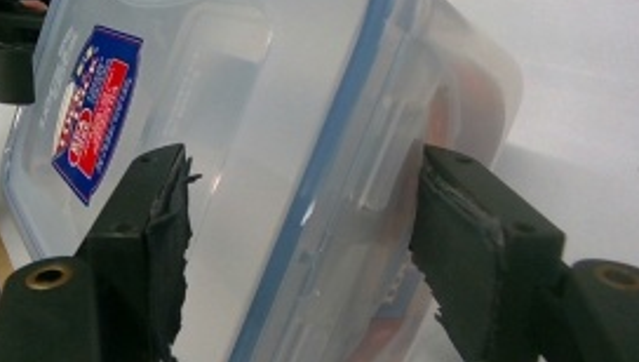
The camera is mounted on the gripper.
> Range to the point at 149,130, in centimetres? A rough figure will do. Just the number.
17
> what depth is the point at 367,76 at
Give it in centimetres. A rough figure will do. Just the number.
8
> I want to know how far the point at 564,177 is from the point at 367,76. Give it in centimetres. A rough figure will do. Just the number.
9
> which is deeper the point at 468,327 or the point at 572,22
point at 572,22
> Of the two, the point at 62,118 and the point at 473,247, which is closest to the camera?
point at 473,247
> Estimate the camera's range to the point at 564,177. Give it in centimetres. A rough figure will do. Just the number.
15
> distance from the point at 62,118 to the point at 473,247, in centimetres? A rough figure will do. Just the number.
20
